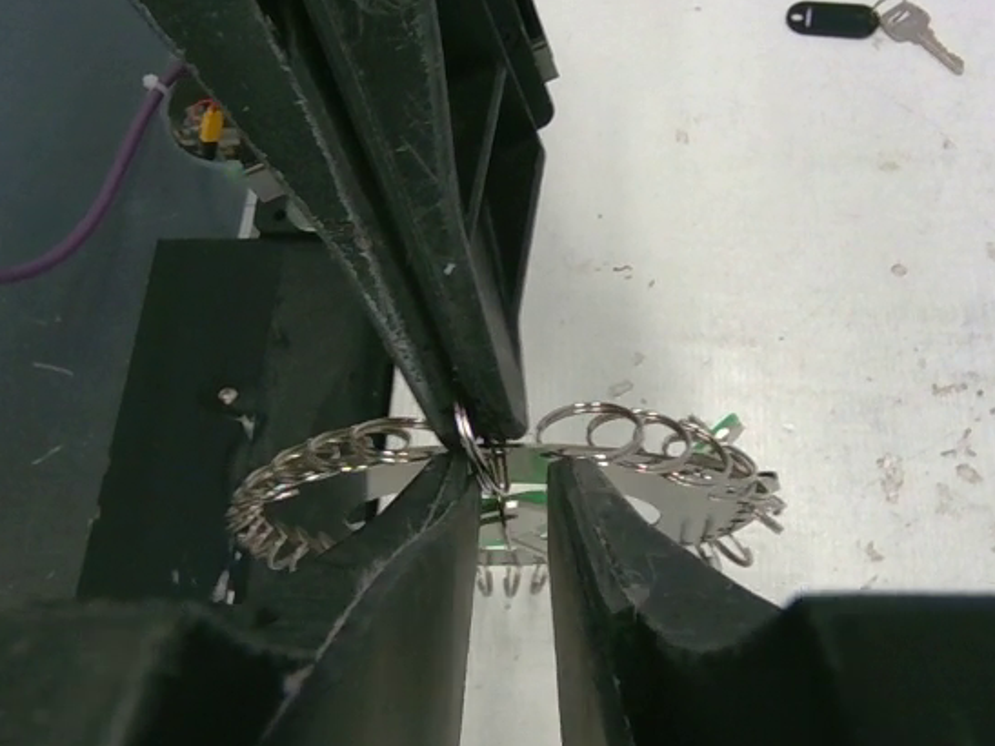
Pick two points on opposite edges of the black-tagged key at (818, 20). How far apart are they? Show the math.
Actual span ≈ 4.8 cm
Endpoints: (786, 20), (877, 20)
Apparent span = 877 - 786 = 91 px
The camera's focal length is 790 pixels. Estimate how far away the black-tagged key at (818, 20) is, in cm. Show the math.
Depth = focal length * actual span / apparent span = 790 * 4.8 / 91 = 41.7 cm
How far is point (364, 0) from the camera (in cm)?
12.7
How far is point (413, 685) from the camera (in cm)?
8.8
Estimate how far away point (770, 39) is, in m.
0.426
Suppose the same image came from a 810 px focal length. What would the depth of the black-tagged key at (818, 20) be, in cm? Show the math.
Depth = focal length * actual span / apparent span = 810 * 4.8 / 91 = 42.7 cm
